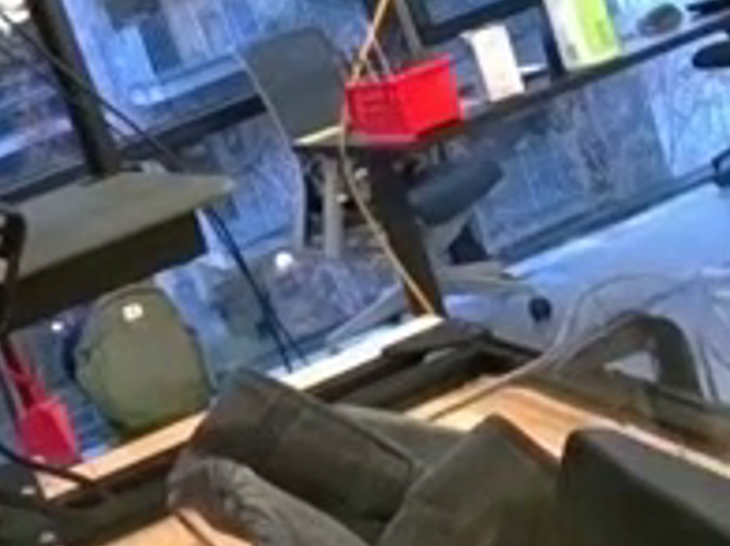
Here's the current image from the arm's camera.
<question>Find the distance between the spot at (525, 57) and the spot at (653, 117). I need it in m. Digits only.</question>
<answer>1.41</answer>
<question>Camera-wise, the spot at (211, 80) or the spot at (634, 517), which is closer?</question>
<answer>spot at (634, 517)</answer>
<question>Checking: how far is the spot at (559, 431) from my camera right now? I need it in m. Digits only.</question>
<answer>0.71</answer>
